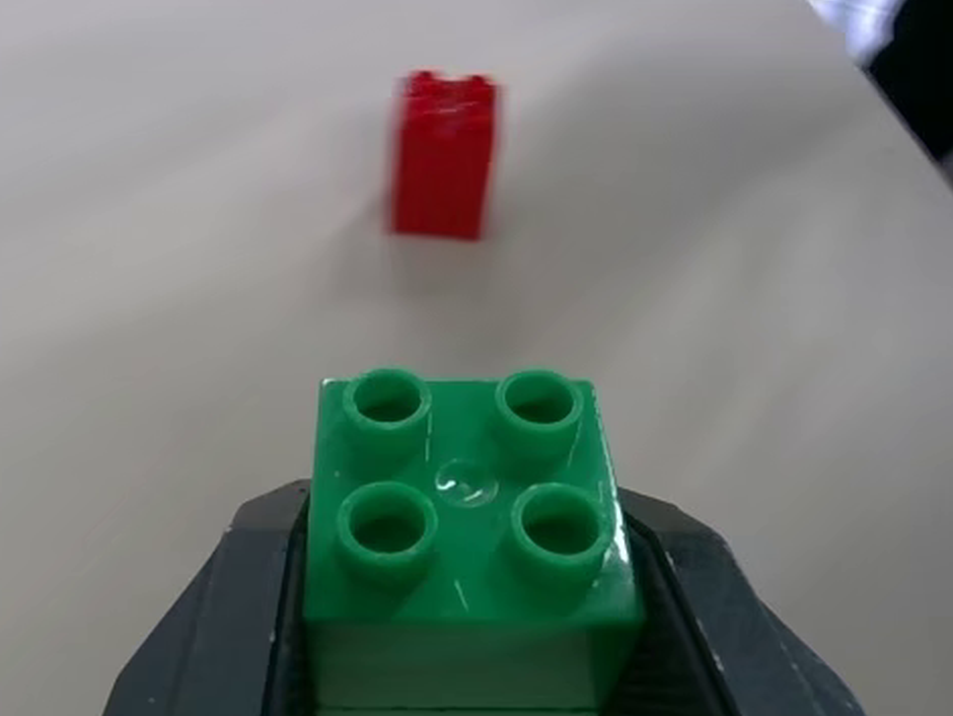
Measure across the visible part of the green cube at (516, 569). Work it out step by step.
Real size ≈ 3.1 cm
Edges: (305, 569), (631, 569)
Apparent size = 631 - 305 = 326 px
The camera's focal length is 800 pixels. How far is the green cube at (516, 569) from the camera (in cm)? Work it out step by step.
Depth = focal length * real size / apparent size = 800 * 3.1 / 326 = 7.6 cm
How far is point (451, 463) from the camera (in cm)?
8.3
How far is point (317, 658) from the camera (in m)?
0.08
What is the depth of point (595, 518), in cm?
7.4
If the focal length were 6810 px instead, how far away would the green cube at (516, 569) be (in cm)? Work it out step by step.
Depth = focal length * real size / apparent size = 6810 * 3.1 / 326 = 64.8 cm
